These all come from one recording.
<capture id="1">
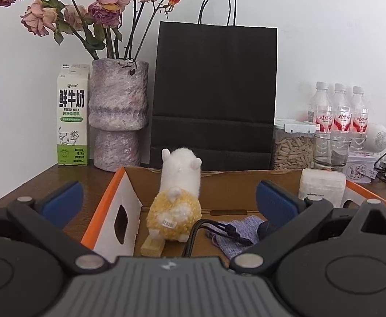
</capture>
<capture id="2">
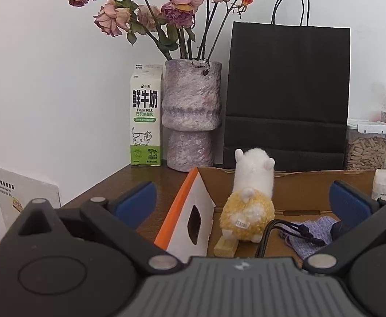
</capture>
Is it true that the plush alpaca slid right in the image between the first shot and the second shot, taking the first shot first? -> Yes.
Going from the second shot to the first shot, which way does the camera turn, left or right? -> Right.
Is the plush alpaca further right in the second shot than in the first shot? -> Yes.
